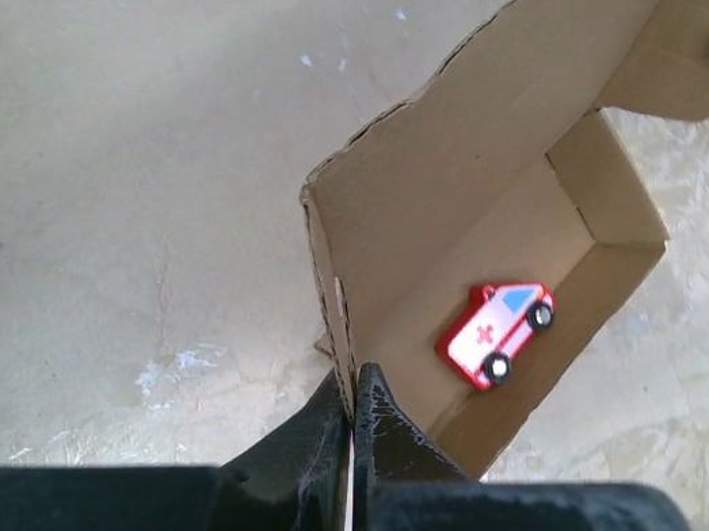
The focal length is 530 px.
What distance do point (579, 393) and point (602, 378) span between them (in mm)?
20

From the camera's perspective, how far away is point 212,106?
0.303 m

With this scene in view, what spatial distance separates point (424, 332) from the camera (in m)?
0.287

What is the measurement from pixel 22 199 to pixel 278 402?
165 millimetres

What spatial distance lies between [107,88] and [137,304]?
11.8 cm

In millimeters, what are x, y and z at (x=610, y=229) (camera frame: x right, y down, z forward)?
(158, -22, 315)

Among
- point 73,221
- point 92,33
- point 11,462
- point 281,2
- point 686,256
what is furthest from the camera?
point 686,256

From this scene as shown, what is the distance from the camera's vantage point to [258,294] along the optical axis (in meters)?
0.288

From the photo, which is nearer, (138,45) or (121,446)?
(121,446)

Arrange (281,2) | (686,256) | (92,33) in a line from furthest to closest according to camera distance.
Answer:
(686,256) → (281,2) → (92,33)

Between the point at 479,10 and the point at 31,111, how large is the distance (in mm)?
274

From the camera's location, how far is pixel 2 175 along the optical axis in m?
0.275

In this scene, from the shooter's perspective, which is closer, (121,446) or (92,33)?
(121,446)

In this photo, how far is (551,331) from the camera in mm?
293

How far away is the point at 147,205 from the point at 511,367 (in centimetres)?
21.6

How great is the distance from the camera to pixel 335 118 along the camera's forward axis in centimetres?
31.6

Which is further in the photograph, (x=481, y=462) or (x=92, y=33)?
(x=92, y=33)

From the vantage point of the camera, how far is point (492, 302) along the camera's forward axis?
283 mm

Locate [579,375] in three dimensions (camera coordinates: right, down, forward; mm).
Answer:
(140, 69, 317)

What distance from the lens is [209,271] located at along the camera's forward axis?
0.286 metres

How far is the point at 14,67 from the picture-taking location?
0.938ft

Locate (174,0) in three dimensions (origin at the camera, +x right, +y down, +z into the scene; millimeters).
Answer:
(-102, -150, 310)

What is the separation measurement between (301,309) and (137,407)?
0.313ft
